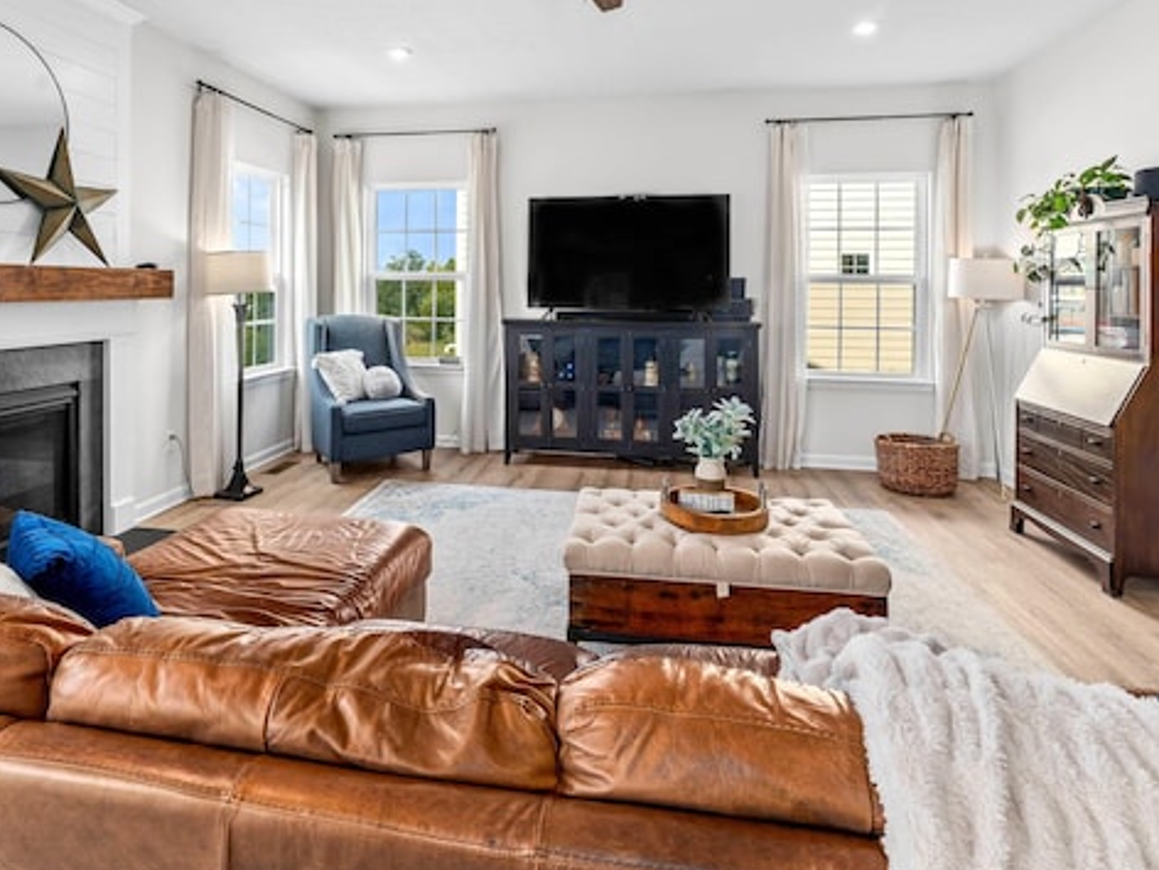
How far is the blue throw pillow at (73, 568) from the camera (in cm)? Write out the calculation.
Endpoints: (9, 533), (159, 614)
True span ≈ 34.4 cm
Span in pixels = √((159 − 9)² + (614 − 533)²) = 170 px
Focal length ≈ 740 px
Distance from the camera = focal length × true span ÷ span in pixels = 740 × 34.4 ÷ 170 = 149.7 cm
